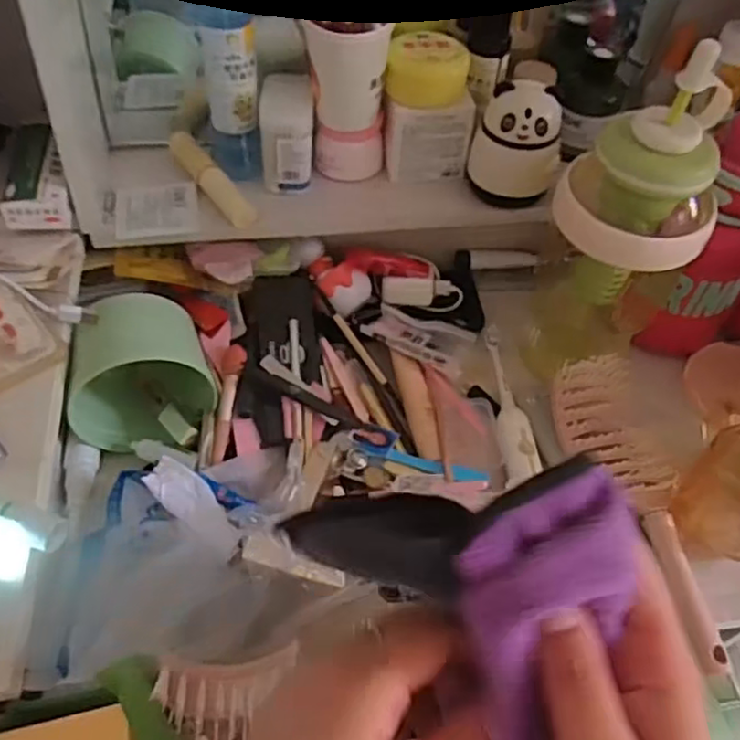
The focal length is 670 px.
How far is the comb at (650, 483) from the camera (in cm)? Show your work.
Endpoints: (576, 361), (717, 676)
Physical size ≈ 26.0 cm
Size in pixels = sqrt((717 - 576)^2 + (676 - 361)^2) = 345 px
Distance = focal length * physical size / size in pixels = 670 * 26.0 / 345 = 50.5 cm
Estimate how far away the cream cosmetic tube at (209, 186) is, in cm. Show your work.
Endpoints: (172, 135), (251, 226)
Physical size ≈ 10.3 cm
Size in pixels = sqrt((251 - 172)^2 + (226 - 135)^2) = 121 px
Distance = focal length * physical size / size in pixels = 670 * 10.3 / 121 = 57.0 cm
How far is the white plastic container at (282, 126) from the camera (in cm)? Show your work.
Endpoints: (285, 73), (285, 192)
Physical size ≈ 10.1 cm
Size in pixels = 192 - 73 = 119 px
Distance = focal length * physical size / size in pixels = 670 * 10.1 / 119 = 56.9 cm
